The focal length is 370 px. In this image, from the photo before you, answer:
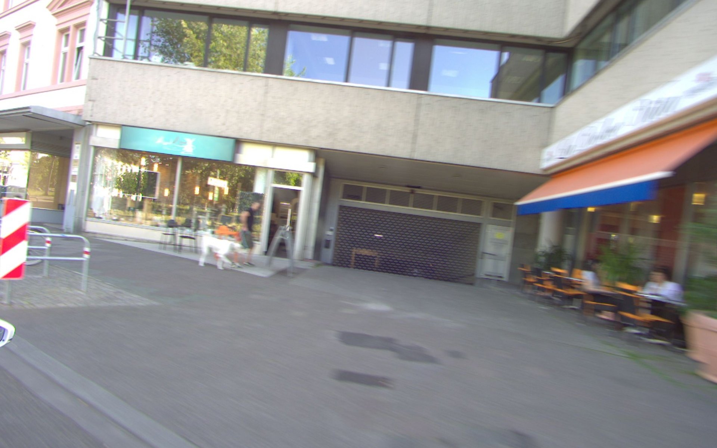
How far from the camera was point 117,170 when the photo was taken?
40.0 ft

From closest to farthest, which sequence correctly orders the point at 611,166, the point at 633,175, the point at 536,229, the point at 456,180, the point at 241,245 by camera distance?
the point at 633,175 < the point at 611,166 < the point at 241,245 < the point at 456,180 < the point at 536,229

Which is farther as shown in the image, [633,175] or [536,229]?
[536,229]

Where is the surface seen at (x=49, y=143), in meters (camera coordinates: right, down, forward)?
(-12.70, -3.55, 15.04)

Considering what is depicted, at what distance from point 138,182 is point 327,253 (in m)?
6.90

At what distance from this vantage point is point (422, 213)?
1423 cm

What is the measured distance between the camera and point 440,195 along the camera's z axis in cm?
1419

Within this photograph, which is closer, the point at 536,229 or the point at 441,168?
the point at 441,168

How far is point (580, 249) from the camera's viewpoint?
10.7 m

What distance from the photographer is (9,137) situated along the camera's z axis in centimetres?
1532

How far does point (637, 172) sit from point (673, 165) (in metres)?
0.86

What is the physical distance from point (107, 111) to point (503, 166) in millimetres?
12517

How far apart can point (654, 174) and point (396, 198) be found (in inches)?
372

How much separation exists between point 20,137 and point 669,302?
21.1 meters

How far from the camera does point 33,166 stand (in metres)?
14.9

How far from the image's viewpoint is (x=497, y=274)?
14.0 metres

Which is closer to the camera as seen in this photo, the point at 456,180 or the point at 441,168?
the point at 441,168

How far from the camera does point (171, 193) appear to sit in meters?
14.5

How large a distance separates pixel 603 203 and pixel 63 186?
62.8ft

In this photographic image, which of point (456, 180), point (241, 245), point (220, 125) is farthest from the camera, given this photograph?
point (456, 180)

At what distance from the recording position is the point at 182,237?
10359mm

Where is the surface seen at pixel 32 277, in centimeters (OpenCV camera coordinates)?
(-578, 73, 650)

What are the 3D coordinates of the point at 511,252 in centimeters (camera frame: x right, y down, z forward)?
(572, 67, 1393)
